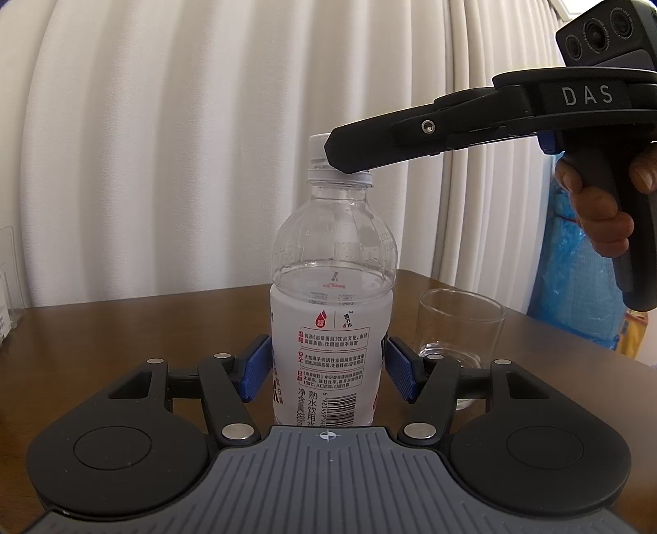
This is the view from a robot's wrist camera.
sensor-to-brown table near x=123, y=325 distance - 12.3 inches
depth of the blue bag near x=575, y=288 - 38.5 inches
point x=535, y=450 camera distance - 1.9 inches
